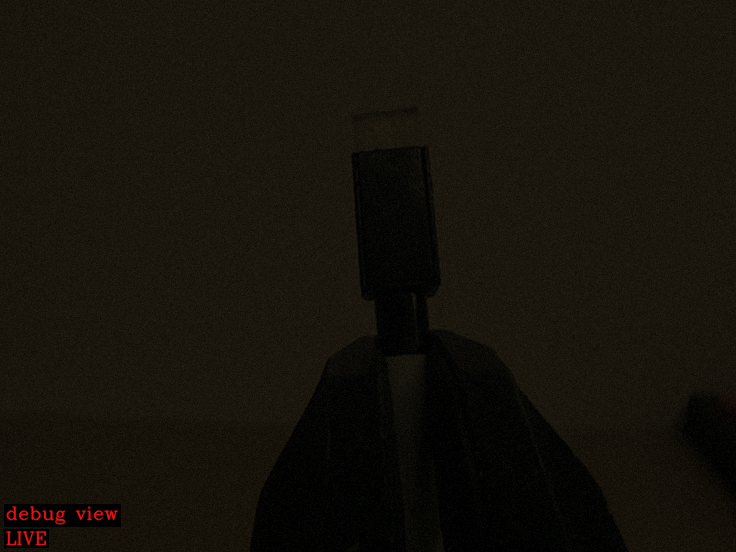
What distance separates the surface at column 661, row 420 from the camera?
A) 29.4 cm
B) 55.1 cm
B
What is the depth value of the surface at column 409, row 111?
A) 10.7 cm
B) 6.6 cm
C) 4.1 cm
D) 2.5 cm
A
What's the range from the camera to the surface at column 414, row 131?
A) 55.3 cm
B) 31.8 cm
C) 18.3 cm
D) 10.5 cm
D
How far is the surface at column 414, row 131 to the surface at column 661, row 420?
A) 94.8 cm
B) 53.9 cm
B
